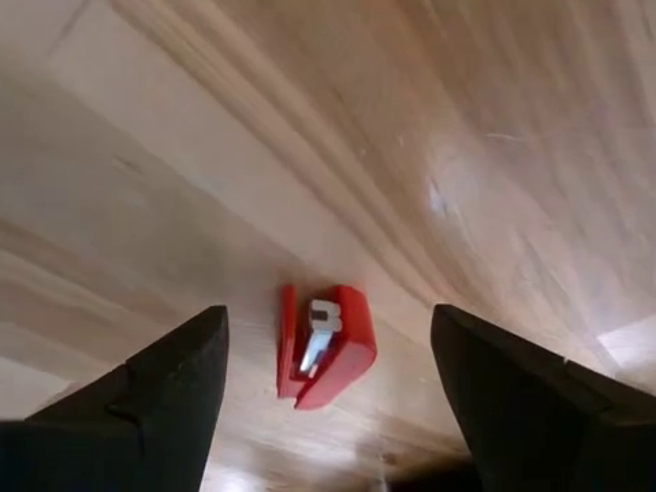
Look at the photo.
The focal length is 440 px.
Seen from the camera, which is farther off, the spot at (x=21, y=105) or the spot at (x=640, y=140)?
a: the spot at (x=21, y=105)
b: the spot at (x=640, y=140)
b
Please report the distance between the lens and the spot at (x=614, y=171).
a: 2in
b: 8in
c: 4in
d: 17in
c
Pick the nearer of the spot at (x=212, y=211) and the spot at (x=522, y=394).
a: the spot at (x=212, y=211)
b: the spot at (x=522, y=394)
b
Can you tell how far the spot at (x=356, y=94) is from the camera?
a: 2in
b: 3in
b
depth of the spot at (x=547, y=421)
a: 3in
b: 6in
a
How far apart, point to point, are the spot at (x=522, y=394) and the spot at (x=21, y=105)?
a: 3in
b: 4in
b
